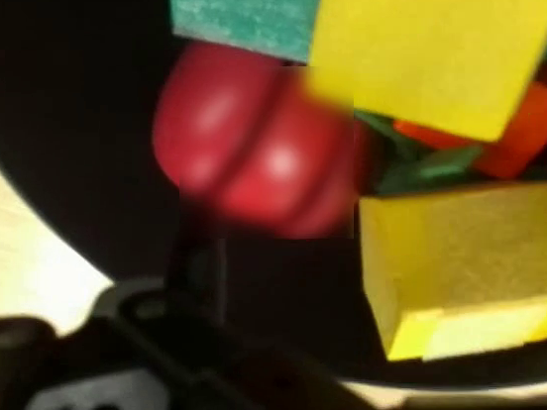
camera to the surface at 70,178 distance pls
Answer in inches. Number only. 7.3
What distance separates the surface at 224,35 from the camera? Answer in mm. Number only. 149
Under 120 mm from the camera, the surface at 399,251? no
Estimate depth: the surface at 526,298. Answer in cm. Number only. 15.4
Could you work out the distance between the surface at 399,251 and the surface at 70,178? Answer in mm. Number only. 85
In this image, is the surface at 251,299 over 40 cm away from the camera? no
